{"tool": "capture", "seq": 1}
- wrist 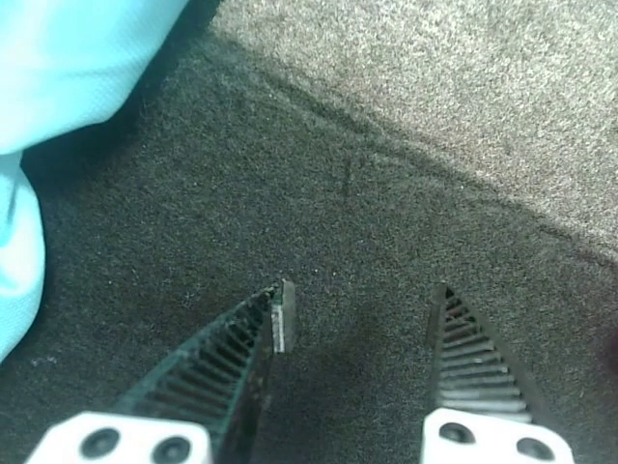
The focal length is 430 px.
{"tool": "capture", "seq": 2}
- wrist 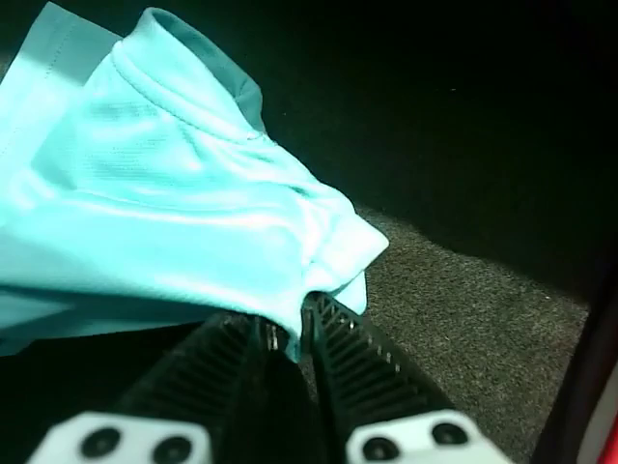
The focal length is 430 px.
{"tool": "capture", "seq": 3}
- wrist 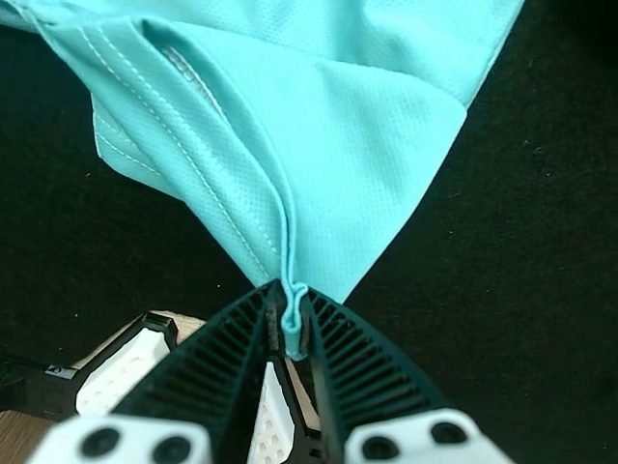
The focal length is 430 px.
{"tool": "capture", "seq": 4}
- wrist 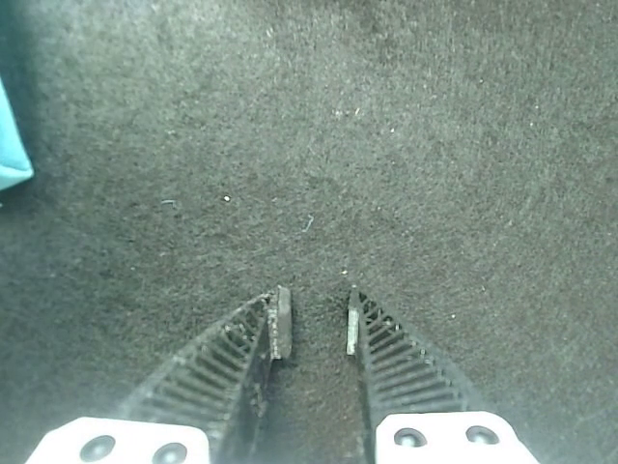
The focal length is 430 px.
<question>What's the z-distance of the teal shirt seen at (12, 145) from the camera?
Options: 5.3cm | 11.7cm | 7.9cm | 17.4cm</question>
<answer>11.7cm</answer>
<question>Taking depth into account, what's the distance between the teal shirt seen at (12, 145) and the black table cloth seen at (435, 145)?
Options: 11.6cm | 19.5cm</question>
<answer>11.6cm</answer>
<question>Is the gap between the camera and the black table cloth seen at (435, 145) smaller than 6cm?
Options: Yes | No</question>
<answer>No</answer>
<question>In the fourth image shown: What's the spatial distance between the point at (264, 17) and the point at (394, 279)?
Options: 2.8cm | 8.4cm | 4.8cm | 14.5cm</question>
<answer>8.4cm</answer>
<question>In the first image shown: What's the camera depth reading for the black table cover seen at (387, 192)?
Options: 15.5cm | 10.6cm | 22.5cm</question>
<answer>15.5cm</answer>
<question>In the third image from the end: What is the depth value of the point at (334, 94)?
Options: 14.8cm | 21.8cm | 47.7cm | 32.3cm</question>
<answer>21.8cm</answer>
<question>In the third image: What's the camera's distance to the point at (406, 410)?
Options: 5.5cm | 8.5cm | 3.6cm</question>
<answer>8.5cm</answer>
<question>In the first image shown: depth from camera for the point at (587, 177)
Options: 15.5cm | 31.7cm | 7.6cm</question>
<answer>15.5cm</answer>
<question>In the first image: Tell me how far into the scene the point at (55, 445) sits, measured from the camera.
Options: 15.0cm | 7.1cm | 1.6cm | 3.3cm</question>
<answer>7.1cm</answer>
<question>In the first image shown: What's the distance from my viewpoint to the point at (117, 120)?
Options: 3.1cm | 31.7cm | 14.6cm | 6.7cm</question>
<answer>14.6cm</answer>
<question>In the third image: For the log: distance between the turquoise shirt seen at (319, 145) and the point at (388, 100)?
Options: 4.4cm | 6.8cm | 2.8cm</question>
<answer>2.8cm</answer>
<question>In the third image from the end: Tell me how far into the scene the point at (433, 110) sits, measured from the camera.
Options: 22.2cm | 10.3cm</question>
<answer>22.2cm</answer>
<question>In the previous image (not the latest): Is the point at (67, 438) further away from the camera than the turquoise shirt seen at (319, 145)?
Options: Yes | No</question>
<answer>No</answer>
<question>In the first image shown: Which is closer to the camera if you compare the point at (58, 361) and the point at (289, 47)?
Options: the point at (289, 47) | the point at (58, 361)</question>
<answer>the point at (289, 47)</answer>
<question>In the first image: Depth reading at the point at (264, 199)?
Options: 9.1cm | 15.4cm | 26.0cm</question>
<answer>15.4cm</answer>
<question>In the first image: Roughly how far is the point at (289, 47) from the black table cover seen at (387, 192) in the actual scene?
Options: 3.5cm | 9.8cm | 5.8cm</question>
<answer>5.8cm</answer>
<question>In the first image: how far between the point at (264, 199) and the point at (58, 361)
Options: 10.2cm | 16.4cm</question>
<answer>10.2cm</answer>
